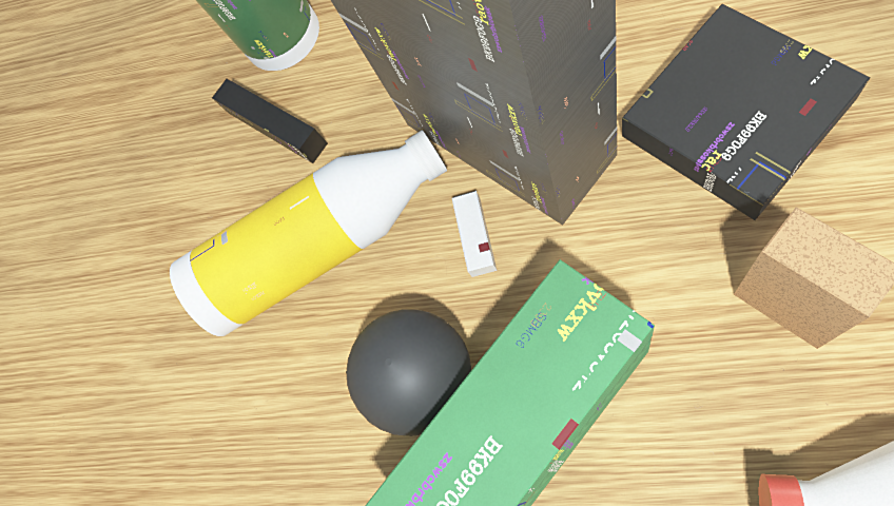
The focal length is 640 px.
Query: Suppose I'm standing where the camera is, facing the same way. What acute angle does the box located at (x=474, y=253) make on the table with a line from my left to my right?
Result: 79°
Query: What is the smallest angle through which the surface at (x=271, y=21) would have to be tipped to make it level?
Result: 90°
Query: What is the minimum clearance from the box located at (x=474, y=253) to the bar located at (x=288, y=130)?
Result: 0.11 m
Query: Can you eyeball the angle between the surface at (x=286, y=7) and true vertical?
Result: 0°
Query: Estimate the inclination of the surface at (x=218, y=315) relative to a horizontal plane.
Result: 63°
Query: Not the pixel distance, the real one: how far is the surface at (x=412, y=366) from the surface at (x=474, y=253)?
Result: 0.10 m
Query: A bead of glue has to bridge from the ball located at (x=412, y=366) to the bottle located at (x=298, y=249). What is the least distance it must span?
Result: 0.05 m
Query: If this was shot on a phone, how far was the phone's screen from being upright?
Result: 67°
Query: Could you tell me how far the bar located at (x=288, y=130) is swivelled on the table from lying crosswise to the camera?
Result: 35°
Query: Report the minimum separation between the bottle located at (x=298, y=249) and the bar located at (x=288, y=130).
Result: 0.03 m
